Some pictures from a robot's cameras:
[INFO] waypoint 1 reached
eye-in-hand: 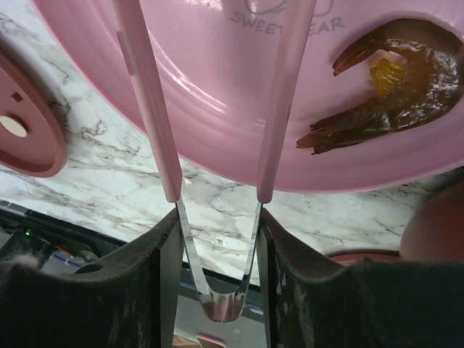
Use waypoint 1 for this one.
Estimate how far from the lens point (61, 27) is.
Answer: Roughly 0.123 m.
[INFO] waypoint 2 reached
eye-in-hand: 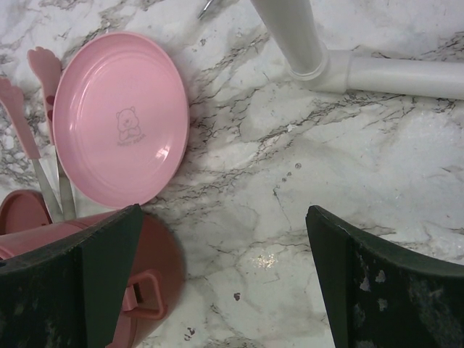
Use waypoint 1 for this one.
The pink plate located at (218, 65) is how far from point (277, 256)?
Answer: Straight line: 0.099 m.
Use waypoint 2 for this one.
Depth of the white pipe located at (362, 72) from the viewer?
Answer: Depth: 0.222 m.
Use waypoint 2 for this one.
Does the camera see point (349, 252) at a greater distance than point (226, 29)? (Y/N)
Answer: N
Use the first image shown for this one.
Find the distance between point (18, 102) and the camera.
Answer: The depth is 0.199 m.
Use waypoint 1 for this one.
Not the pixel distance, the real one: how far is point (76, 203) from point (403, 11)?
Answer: Estimated: 0.342 m.
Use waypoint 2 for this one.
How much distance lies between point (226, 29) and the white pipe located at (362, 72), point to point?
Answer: ~0.148 m
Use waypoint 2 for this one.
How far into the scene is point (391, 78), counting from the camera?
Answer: 0.217 m or so.
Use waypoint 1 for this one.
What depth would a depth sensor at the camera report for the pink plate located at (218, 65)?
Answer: It's about 0.140 m away.
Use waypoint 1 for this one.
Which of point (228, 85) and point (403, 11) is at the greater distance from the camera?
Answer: Point (228, 85) is farther.
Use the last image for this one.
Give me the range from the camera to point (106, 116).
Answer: Estimated at 0.355 m.
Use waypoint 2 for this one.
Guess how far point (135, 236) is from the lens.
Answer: Looks like 0.140 m.
